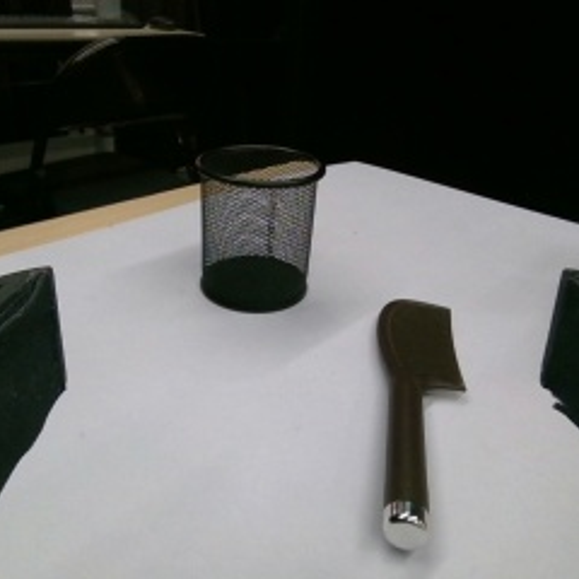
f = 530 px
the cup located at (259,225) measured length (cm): 13
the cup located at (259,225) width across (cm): 8
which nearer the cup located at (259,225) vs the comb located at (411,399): comb
